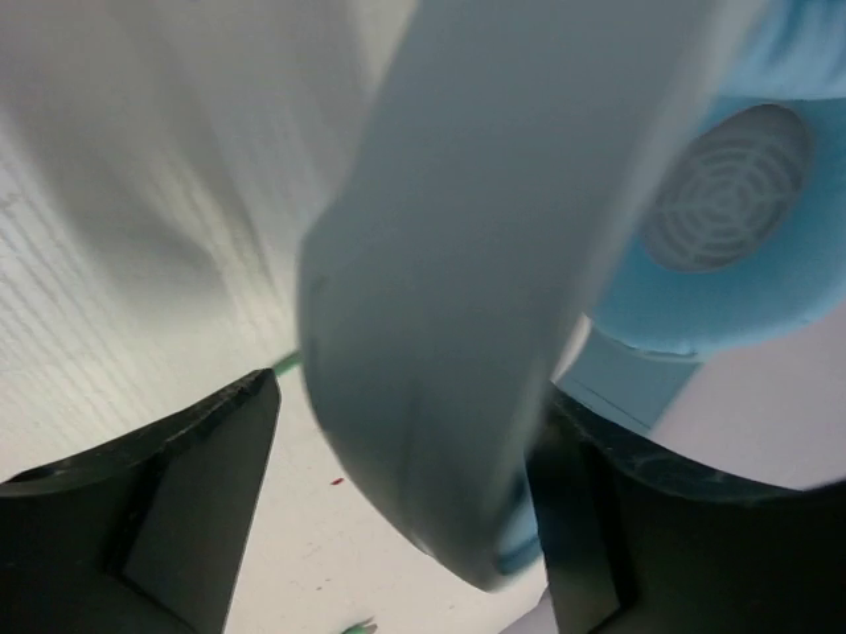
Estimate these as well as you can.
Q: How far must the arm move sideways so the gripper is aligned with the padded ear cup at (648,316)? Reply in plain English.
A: About 3.8 inches to the right, I think.
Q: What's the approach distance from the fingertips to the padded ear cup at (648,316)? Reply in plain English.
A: The padded ear cup at (648,316): 1.9 inches.
